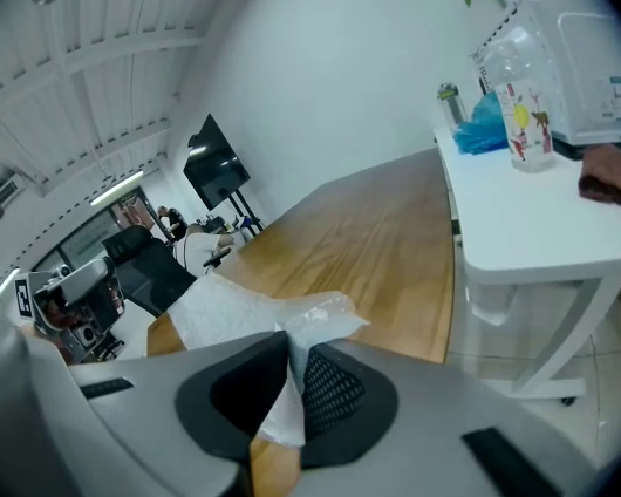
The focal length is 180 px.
**Question:** Find the distance between pixel x=248, y=162 and the camera. I need it in inches. No need to be exact. Digits only.
**Answer:** 69

**Question:** how far away is pixel x=295, y=141 from the camera in this shot
I need it in inches. No need to be exact. Digits only.
**Answer:** 52

**Question:** When you look at this picture and think about how far things are from the camera, which would you say is nearer, pixel x=417, y=226 or pixel x=157, y=344?
**Answer:** pixel x=417, y=226

**Question:** what is distance of pixel x=356, y=88 to the camera
I need it in inches. No need to be exact. Digits only.
**Answer:** 33

**Question:** How far is pixel x=300, y=243 away from pixel x=417, y=226? I need it in inches. No need to be exact. Digits only.
**Answer:** 9

**Question:** Could you estimate how far pixel x=300, y=243 is from the camera? I need it in inches. No need to be exact. Digits only.
**Answer:** 15

**Question:** Between pixel x=206, y=124 and pixel x=248, y=162, what's the distance? I need it in inches. No need to be exact. Digits only.
**Answer:** 24

**Question:** How far away does pixel x=206, y=124 sit from the point where this was shot? I need it in inches. No need to be exact. Digits only.
**Answer:** 47

